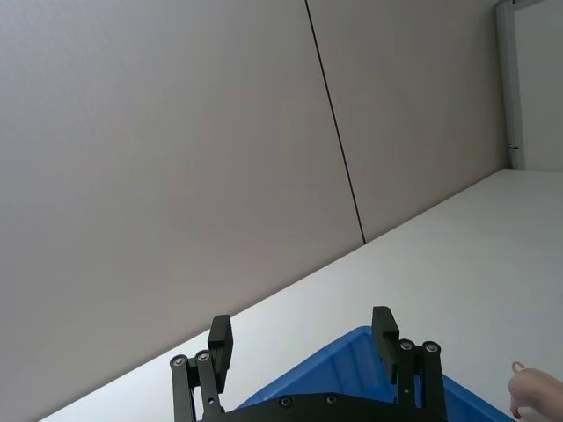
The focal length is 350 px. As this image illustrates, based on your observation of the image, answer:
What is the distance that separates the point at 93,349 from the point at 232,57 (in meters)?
0.47

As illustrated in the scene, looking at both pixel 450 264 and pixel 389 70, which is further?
pixel 389 70

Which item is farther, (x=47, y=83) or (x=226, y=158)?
(x=226, y=158)

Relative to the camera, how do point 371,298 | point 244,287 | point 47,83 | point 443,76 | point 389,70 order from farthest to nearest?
1. point 443,76
2. point 389,70
3. point 244,287
4. point 371,298
5. point 47,83

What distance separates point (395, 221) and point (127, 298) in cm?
50.8

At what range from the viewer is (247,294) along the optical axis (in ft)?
1.92

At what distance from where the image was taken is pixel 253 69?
0.53 metres

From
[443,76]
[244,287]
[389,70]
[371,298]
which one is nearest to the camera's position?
[371,298]

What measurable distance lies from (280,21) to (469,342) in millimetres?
507

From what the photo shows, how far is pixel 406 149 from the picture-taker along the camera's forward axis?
681mm

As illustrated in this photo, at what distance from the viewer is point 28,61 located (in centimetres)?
40.7

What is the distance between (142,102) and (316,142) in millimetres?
279

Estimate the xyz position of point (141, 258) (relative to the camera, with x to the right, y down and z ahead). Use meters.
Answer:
(-0.204, 0.077, 0.499)

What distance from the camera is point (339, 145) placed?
614mm

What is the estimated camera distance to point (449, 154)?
28.88 inches

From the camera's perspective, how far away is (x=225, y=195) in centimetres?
53.9

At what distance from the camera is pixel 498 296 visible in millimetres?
434

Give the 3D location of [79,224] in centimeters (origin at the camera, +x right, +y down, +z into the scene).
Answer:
(-27.0, 2.5, 45.7)

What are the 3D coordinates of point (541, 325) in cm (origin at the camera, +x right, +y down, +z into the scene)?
(28.3, 13.1, 37.6)

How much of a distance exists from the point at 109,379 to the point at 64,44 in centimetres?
46.0

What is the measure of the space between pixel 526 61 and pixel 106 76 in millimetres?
768

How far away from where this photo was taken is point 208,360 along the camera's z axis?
0.502 ft

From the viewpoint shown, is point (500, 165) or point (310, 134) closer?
point (310, 134)
